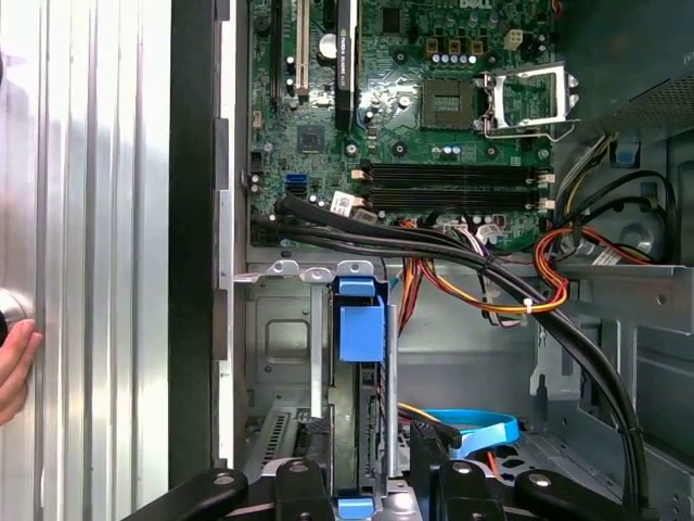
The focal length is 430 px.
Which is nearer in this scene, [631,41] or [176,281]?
[176,281]

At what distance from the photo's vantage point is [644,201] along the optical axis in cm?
35.5

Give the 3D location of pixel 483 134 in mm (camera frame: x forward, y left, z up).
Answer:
(345, -110, 106)

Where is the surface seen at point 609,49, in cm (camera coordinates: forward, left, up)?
(28.6, -17.7, 14.6)

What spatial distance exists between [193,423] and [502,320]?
23.2 centimetres

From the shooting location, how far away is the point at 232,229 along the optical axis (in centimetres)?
19.1

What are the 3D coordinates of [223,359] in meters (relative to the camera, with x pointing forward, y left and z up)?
(0.191, 0.055, -0.042)

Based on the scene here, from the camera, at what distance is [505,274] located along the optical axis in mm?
281

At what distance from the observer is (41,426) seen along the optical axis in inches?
13.97

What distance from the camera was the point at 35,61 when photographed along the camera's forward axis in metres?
0.350

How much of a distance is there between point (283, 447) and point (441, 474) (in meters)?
0.197

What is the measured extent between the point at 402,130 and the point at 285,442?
249 mm

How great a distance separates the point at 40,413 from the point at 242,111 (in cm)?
30.0

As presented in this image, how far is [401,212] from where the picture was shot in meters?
0.342

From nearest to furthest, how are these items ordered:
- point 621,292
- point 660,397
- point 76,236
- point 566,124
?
point 660,397, point 621,292, point 566,124, point 76,236

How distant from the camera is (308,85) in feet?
1.087

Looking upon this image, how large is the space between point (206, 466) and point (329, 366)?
0.069 metres

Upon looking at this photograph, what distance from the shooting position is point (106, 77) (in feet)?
1.156

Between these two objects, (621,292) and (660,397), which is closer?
(660,397)

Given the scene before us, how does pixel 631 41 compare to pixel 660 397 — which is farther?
pixel 631 41

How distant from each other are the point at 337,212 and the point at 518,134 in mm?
178

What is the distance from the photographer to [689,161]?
343mm

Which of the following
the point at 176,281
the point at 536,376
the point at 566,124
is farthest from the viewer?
the point at 566,124
